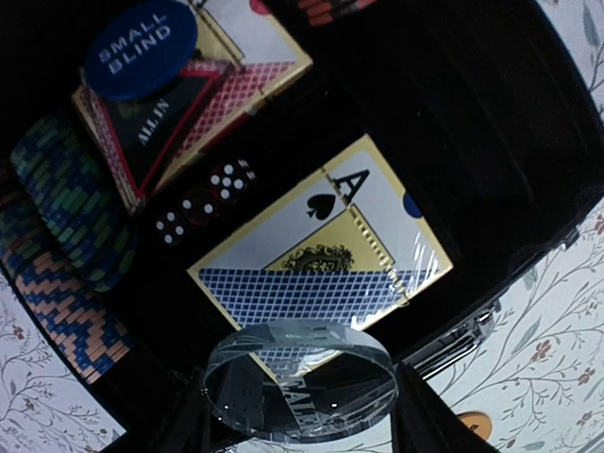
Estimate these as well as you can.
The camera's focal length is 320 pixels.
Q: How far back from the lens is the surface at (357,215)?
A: 5 inches
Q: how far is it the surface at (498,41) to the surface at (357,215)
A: 4 inches
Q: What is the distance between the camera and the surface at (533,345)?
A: 6 inches
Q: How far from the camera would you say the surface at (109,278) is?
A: 5 inches
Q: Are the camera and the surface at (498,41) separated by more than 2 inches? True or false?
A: true
